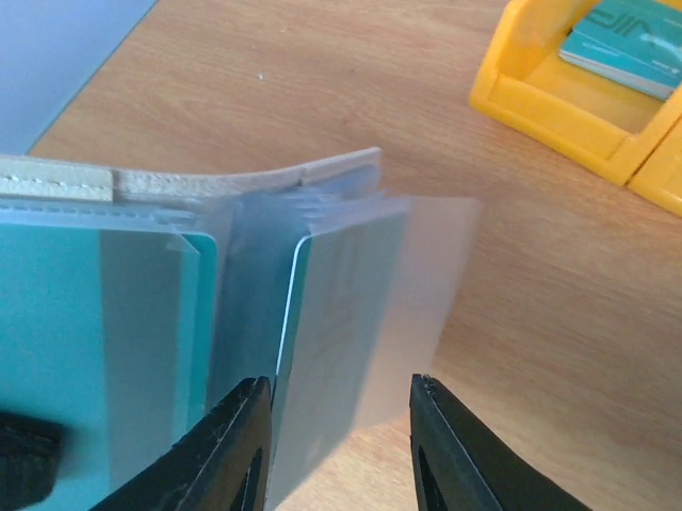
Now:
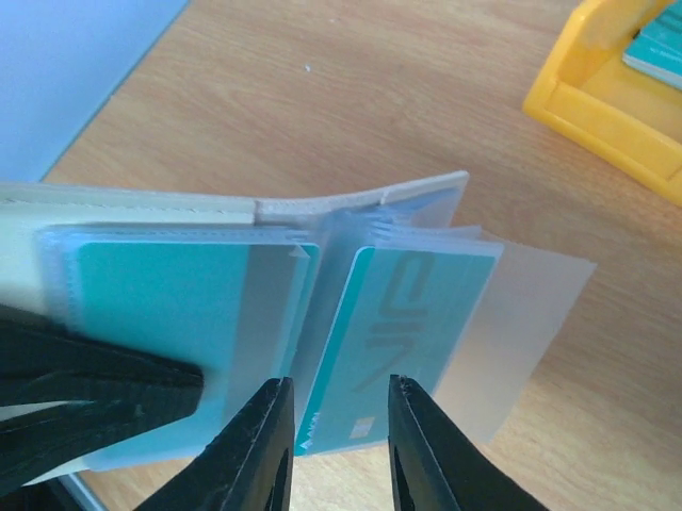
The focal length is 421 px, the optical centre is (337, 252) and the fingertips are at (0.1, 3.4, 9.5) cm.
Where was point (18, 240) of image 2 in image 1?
out of view
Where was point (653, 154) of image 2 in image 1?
[592, 137]
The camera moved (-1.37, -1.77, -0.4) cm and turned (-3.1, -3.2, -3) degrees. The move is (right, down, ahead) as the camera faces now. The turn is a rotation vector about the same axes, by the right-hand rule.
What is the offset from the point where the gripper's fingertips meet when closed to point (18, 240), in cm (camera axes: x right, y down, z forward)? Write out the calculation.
In image 1: out of view, so can't triangulate
Depth ≈ 8.1 cm
Right of the camera = (x - centre x) * depth / focal length = (18 - 337) * 8.1 / 421 = -6.1 cm
Down from the camera = (y - centre y) * depth / focal length = (240 - 252) * 8.1 / 421 = -0.2 cm
Offset = (right, down, depth) - fingertips = (-6.1, -0.2, 8.1) - (0.1, 3.4, 9.5) = (-6.2, -3.6, -1.4) cm
If I closed now, would that point be between the fingertips? no
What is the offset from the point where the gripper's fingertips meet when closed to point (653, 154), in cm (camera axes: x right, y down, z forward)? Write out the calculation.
In image 1: (592, 137)
Lens distortion: small
With the camera's turn undone = (592, 137) rotated by (3.1, 3.2, 3) degrees = (636, 122)
Disparity in y = 122 - 154 = -32 px
Pixels from centre = 122 - 252 = -130 px
Depth = (focal length * move down - pixels from centre * move ahead) / disparity = (421 * (-1.77) - (-130) * (-0.4)) / (-32) = (-745.17 - 52) / (-32) = -797.17 / (-32) = 24.9 cm
Right of the camera ≈ 19.0 cm
Down from the camera ≈ -5.9 cm
Offset = (right, down, depth) - fingertips = (19.0, -5.9, 24.9) - (0.1, 3.4, 9.5) = (18.9, -9.3, 15.4) cm
If I closed now, would that point be between the fingertips? no
